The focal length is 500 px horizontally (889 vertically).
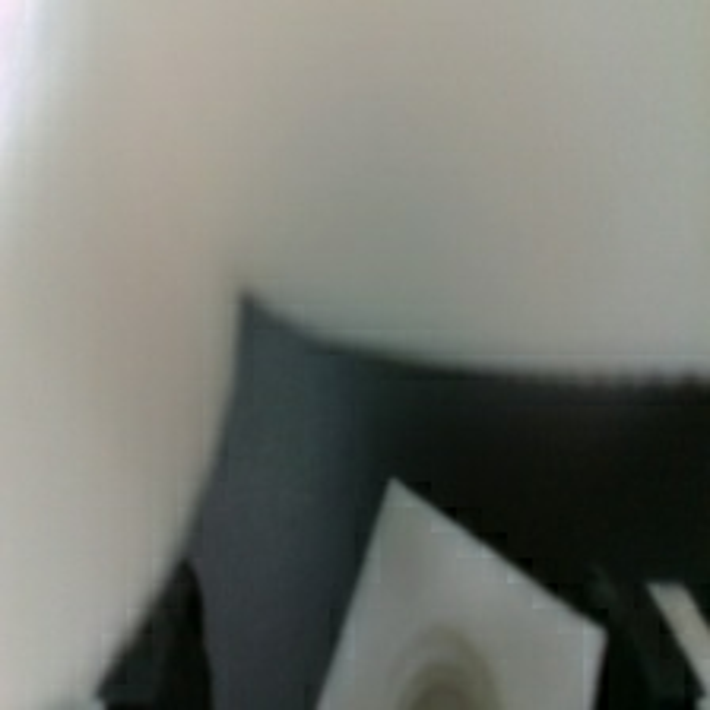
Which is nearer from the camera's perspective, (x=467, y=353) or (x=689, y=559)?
(x=689, y=559)

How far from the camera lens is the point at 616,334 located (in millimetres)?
105

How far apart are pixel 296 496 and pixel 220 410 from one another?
2.3cm

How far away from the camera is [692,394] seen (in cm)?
9.8

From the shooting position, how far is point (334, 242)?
5.07 inches

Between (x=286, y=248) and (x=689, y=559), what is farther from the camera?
(x=286, y=248)

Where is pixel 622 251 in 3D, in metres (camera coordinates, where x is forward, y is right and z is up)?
(0.111, 0.058, 0.012)

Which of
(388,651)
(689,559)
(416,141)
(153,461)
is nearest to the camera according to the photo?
(388,651)

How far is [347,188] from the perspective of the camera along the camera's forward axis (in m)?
0.13

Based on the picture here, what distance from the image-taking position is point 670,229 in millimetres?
111

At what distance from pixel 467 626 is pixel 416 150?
0.09 metres

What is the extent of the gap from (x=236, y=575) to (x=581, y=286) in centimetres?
8.3

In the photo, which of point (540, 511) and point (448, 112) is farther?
point (448, 112)

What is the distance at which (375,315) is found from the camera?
4.75 inches

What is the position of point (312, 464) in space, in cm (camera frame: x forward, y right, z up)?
(11.1, -1.1, -1.4)

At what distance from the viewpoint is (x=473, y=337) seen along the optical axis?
11.3cm

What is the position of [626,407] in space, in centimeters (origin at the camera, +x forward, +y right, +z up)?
(10.0, 5.3, -0.6)

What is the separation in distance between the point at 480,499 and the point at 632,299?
0.04m

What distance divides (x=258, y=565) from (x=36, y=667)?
4.7 centimetres

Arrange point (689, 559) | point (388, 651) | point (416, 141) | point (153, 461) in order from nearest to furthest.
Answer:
point (388, 651) → point (689, 559) → point (153, 461) → point (416, 141)

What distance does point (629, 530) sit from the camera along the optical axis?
3.63 inches

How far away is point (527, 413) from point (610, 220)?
3.5 centimetres

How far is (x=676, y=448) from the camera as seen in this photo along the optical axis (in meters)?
0.10
